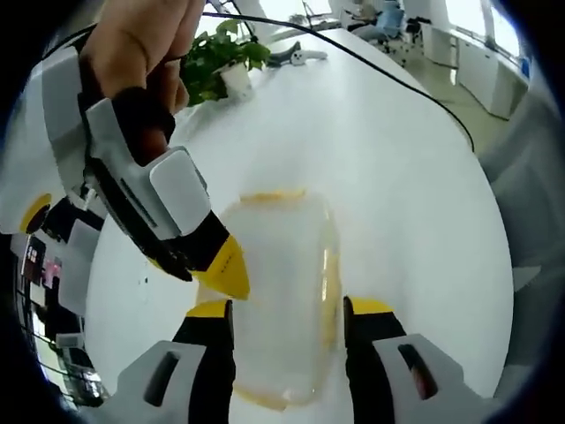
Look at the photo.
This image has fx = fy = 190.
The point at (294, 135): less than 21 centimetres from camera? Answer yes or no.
no
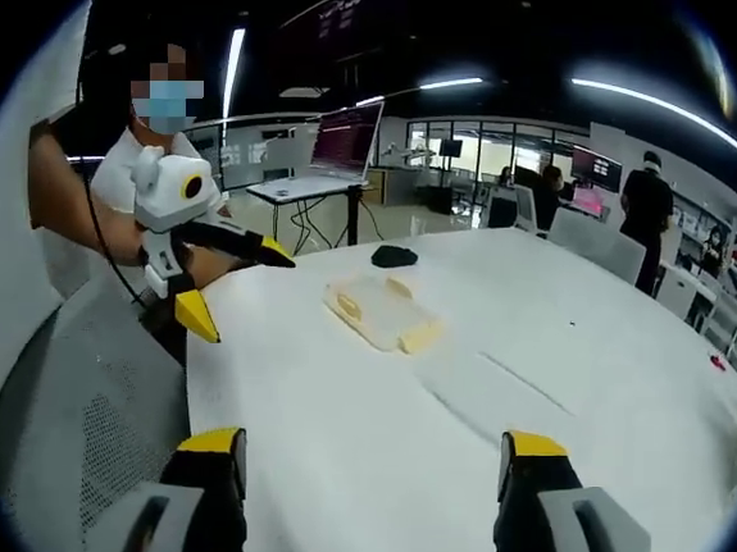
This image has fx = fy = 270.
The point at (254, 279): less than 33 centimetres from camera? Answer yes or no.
no
